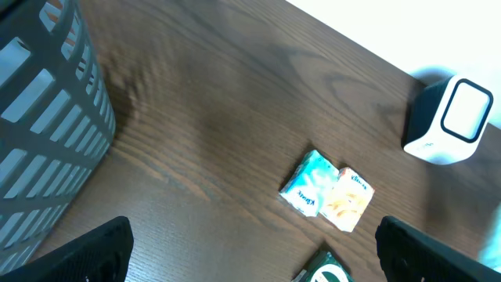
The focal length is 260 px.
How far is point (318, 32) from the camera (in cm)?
43.3
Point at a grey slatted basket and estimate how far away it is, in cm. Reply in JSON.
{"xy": [56, 116], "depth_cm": 15.8}
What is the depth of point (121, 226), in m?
0.091
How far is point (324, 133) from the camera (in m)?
0.391
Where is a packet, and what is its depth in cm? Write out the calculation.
Position in the image: (314, 179)
Edges: (295, 207), (328, 160)
Apparent span = √((328 − 295)² + (207 − 160)²) = 57 px
Real span ≈ 7.7 cm
Distance = focal length × real span / apparent span = 260 × 7.7 / 57 = 35.1 cm
